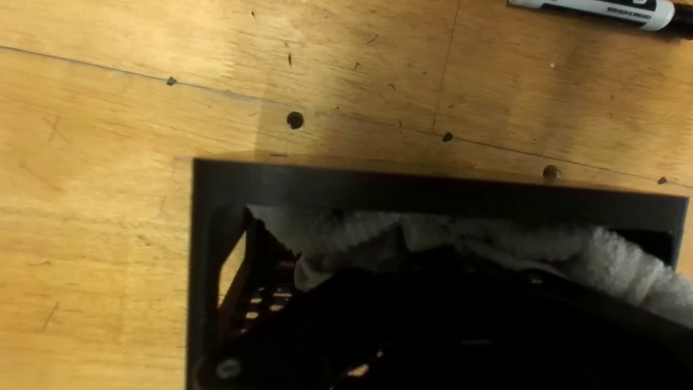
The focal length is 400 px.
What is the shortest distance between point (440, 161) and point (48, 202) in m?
0.221

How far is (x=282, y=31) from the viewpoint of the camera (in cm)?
21.8

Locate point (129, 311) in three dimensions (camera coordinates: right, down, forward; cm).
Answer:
(-12.6, 6.6, 22.9)

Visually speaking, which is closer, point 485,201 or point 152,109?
point 485,201

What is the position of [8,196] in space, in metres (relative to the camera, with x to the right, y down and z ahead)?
(-0.183, 0.000, 0.214)

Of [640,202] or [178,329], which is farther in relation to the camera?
[178,329]

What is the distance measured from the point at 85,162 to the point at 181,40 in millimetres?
85

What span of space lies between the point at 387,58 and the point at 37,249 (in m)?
0.222

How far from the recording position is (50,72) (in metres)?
0.208

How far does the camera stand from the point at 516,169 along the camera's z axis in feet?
0.799

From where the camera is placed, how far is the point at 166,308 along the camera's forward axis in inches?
9.10

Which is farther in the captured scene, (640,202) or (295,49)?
(295,49)

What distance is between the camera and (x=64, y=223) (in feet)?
0.718

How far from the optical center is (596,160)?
24.9 cm

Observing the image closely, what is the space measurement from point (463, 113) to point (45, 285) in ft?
0.846

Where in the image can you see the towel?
(335, 233)

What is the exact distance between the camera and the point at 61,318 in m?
0.226

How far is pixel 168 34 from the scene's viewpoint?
0.212 m
